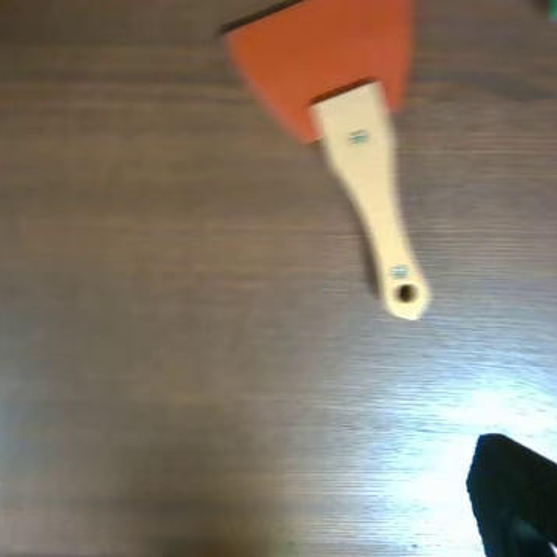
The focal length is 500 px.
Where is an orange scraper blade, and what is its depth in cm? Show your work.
Location: (328, 45)
Endpoints: (255, 91), (411, 31)
Span in pixels = √((411 - 255)² + (91 - 31)²) = 167 px
Physical span ≈ 8.6 cm
Depth = focal length × physical span / span in pixels = 500 × 8.6 / 167 = 25.7 cm
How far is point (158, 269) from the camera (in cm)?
30.4
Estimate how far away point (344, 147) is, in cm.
26.7
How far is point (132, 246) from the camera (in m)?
0.303
